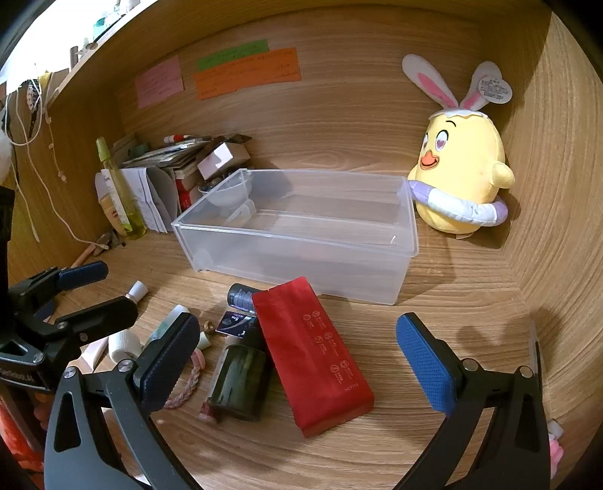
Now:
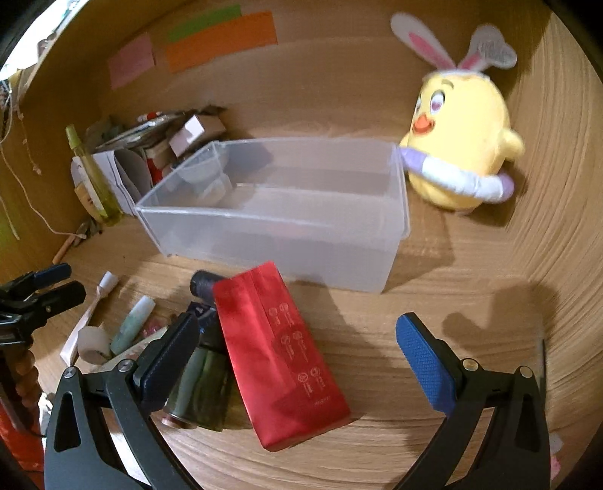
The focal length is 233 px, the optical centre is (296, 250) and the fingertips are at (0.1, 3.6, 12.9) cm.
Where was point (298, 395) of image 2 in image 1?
[331, 384]
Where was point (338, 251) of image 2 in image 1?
[355, 269]
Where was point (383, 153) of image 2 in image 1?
[394, 186]
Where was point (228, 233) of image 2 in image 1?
[257, 252]
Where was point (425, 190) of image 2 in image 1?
[431, 218]
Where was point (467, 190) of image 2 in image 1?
[466, 217]
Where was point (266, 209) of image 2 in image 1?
[290, 232]
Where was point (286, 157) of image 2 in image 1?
[306, 187]
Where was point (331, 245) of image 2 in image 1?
[349, 265]
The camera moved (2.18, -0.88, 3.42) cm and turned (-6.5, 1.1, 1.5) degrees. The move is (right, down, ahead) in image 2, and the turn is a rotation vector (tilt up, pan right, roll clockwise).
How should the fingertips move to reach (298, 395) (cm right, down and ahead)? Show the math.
Match in image 1: (331, 384)
Lens distortion: large, but it mostly cancels out here
Corrected for the turn = (331, 384) rotated by (6.5, -1.1, -1.5) degrees = (328, 350)
Parallax in y = 350 − 395 = -45 px
Pixels from centre = 350 − 250 = 100 px
Depth = (focal length × move down − pixels from centre × move ahead) ÷ parallax = (233 × (-0.88) − 100 × 3.42) ÷ (-45) = (-205.04 − 342) ÷ (-45) = -547.04 ÷ (-45) = 12.2 cm
Right of the camera ≈ 0.1 cm
Down from the camera ≈ 8.8 cm
Offset = (right, down, depth) − fingertips = (0.1, 8.8, 12.2) − (0.1, 3.6, 12.9) = (0.0, 5.2, -0.7) cm
Between the fingers? no
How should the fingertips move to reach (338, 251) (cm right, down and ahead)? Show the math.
Match in image 1: (355, 269)
Lens distortion: too large to triangulate
Depth ≈ 16.2 cm
Right of the camera = (x − centre x) × depth ÷ focal length = (338 − 296) × 16.2 ÷ 233 = 2.9 cm
Down from the camera = (y − centre y) × depth ÷ focal length = (251 − 250) × 16.2 ÷ 233 = 0.1 cm
Offset = (right, down, depth) − fingertips = (2.9, 0.1, 16.2) − (0.1, 3.6, 12.9) = (2.8, -3.5, 3.3) cm
Between the fingers? no
